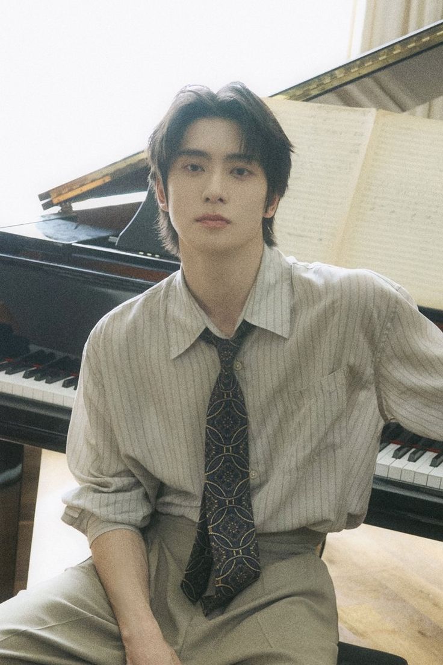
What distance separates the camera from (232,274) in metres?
1.56

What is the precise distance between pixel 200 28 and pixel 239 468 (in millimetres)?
2997

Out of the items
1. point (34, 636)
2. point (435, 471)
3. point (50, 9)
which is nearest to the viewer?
point (34, 636)

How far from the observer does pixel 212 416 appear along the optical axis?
1.50 meters

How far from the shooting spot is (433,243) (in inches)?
75.6

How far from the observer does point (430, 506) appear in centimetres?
170

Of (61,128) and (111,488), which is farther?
(61,128)

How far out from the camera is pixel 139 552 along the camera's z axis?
1552mm

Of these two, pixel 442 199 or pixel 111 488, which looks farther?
pixel 442 199

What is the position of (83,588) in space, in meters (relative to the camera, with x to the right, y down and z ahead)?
(-0.25, 0.46, 1.50)

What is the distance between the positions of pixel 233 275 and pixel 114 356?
27cm

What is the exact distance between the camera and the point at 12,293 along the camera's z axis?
2227mm

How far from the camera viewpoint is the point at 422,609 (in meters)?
2.82

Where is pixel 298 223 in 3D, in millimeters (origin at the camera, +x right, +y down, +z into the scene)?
(187, -265, 2041)

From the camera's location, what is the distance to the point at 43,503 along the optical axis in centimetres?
356

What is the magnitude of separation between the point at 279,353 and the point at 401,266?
1.70ft

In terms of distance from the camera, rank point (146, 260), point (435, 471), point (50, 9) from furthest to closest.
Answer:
point (50, 9), point (146, 260), point (435, 471)

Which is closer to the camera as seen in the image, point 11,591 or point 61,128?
point 11,591

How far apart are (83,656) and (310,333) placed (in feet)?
2.23

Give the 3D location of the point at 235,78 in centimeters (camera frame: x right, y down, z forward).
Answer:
(7, -123, 405)

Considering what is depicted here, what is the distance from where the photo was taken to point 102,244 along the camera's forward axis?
2320 millimetres

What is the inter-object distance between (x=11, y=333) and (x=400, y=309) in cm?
116

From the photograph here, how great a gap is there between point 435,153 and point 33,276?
1063 millimetres
